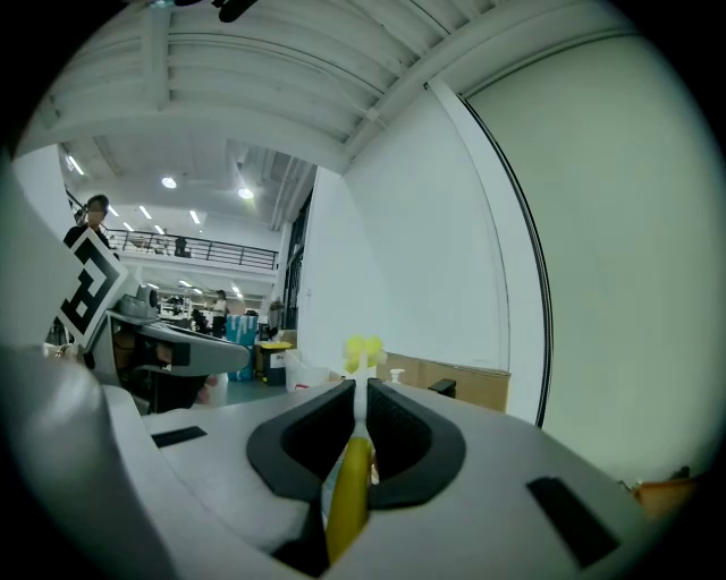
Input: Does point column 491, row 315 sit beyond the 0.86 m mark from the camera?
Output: Nope.
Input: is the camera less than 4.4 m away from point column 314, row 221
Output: Yep.
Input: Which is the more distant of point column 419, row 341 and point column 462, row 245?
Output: Looks like point column 419, row 341.
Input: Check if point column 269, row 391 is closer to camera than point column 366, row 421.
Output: Nope.
